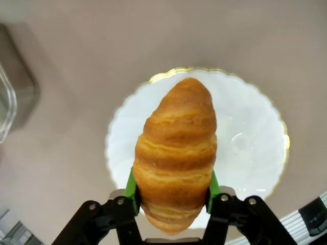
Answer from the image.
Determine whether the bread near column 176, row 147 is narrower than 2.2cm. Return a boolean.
false
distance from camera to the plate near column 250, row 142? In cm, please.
18.9
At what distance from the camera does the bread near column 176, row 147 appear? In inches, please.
4.2
